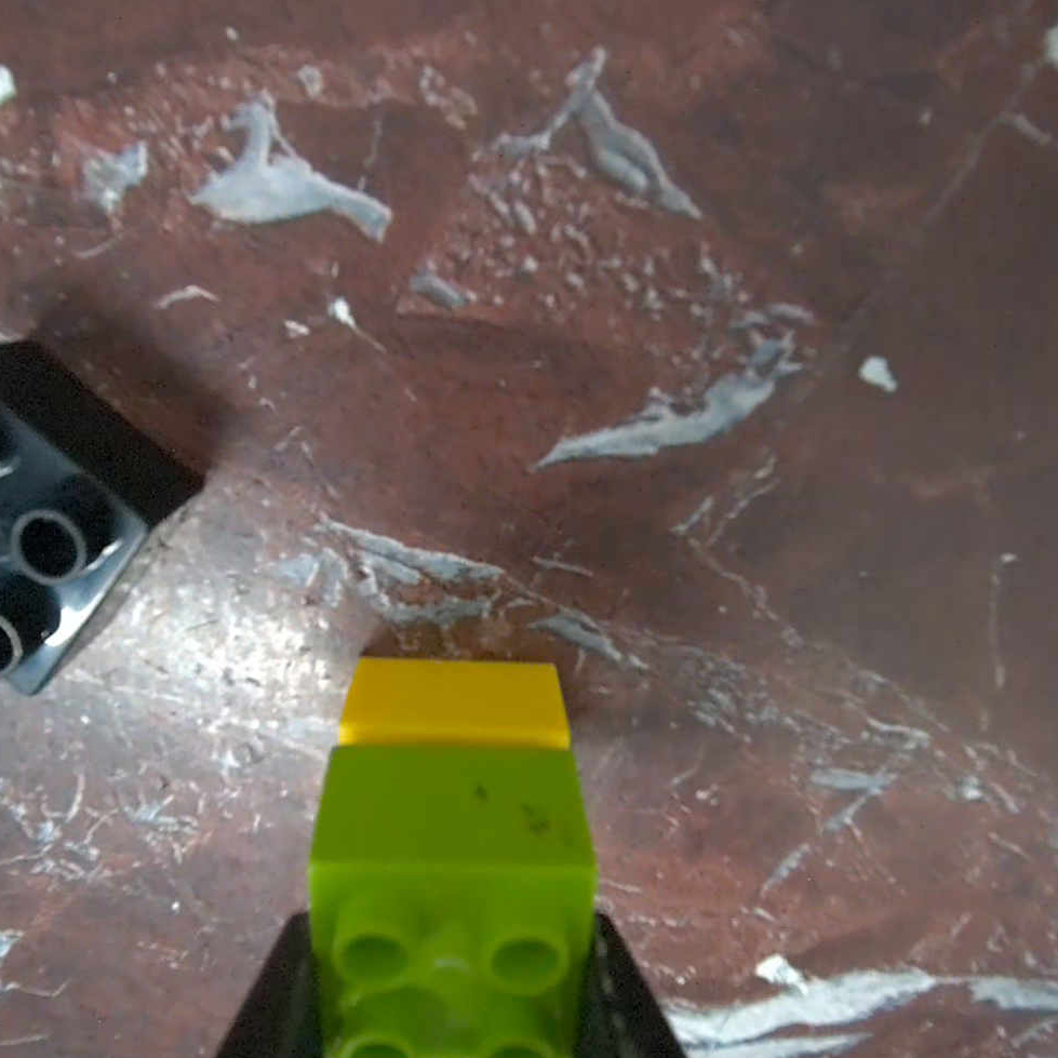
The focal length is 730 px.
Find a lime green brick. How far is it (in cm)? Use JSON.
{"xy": [450, 856], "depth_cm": 7.9}
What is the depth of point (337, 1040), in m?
0.084
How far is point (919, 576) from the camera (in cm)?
11.0
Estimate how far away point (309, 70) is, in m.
0.093
